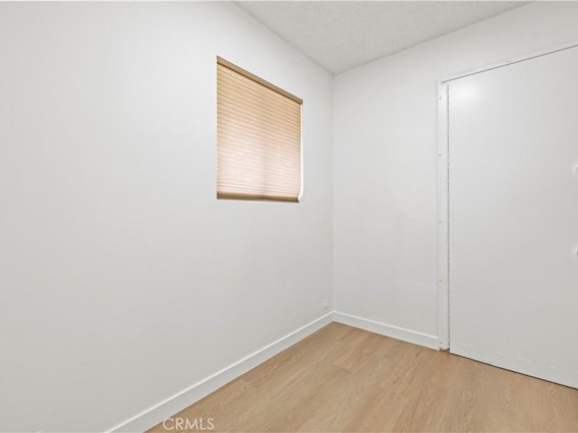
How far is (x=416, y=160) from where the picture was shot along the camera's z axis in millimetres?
2447

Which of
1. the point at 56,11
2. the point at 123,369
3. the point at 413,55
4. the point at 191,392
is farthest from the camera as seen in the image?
the point at 413,55

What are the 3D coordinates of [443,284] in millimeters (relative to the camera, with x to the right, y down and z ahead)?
(1302, 570, 2297)

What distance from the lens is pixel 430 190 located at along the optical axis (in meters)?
2.37

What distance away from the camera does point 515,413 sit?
5.18 feet

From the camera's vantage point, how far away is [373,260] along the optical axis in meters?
2.73

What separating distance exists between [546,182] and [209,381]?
2641 mm

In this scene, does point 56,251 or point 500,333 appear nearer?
point 56,251

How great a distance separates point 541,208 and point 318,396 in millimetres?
1988

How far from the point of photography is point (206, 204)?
1808 mm

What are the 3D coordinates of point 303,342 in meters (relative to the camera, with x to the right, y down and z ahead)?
(0.14, 1.16, 2.54)

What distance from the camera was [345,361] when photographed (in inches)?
86.5

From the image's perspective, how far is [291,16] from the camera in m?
2.12

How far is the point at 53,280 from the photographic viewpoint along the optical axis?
3.99 ft

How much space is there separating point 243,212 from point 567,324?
7.63 feet

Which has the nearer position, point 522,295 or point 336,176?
point 522,295

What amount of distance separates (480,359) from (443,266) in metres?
0.74

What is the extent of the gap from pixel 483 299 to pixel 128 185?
258cm

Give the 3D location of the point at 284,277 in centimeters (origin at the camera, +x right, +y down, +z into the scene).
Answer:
(-4, 54, 241)

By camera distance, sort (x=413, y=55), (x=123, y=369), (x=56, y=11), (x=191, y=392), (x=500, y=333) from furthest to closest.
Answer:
1. (x=413, y=55)
2. (x=500, y=333)
3. (x=191, y=392)
4. (x=123, y=369)
5. (x=56, y=11)

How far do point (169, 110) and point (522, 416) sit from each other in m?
2.70

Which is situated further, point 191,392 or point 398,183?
point 398,183

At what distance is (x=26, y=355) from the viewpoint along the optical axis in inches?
45.5
